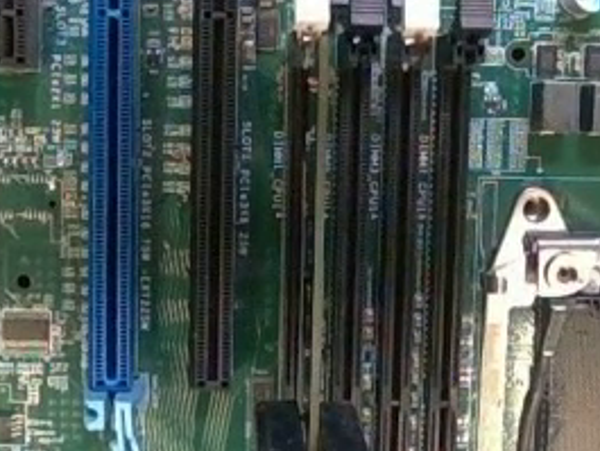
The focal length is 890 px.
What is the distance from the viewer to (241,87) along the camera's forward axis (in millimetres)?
180

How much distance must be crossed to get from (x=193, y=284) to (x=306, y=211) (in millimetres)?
27

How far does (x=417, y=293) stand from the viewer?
18.8 cm

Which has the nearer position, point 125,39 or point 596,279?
point 125,39

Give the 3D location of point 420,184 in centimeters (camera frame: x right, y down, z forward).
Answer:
(2.4, -0.9, 18.5)

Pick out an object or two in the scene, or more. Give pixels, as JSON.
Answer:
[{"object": "ram", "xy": [318, 286]}]

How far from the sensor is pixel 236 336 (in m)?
0.188

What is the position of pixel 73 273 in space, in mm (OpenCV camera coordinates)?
(-47, 10, 183)

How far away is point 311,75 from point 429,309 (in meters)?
0.054

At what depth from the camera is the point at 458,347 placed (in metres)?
0.190

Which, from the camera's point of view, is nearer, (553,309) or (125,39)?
(125,39)

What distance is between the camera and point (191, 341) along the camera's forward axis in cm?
18.2

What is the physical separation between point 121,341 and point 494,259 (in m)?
0.079

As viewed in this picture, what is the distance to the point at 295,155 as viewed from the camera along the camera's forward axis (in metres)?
0.183

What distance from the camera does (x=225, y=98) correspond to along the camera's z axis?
0.174 metres

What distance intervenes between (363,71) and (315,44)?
0.036ft

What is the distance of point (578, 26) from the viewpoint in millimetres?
186
